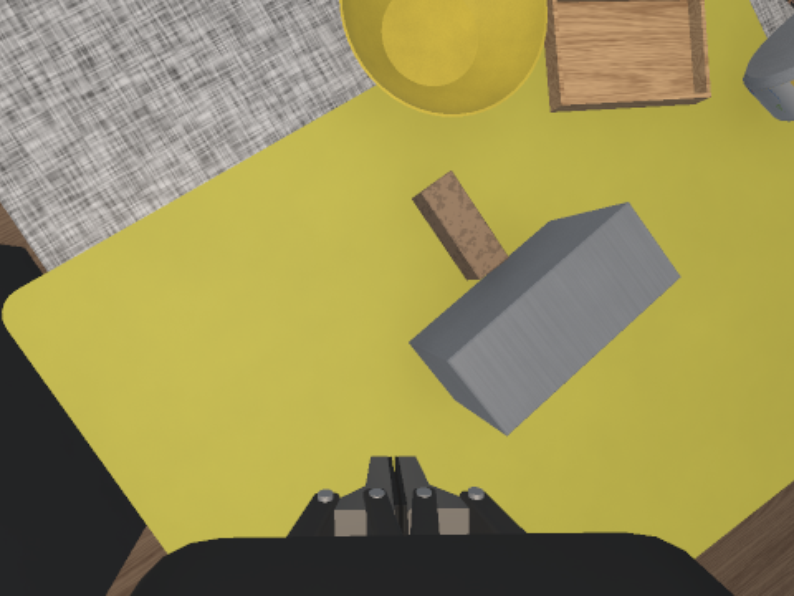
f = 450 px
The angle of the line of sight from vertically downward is 14 degrees.
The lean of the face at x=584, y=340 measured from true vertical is 90 degrees.
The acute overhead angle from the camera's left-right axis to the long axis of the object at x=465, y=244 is 54 degrees.
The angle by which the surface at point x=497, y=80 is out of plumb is 44 degrees.
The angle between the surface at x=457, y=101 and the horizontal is 46 degrees.
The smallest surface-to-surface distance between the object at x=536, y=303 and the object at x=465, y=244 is 0.004 metres.
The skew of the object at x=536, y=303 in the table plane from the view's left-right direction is 39 degrees.
